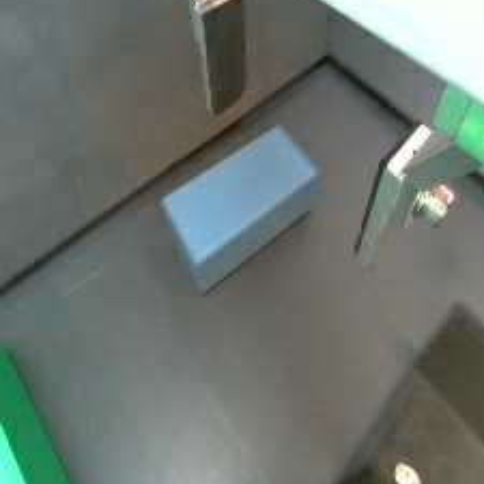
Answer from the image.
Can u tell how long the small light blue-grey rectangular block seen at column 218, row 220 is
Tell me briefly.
Probably 104 millimetres.
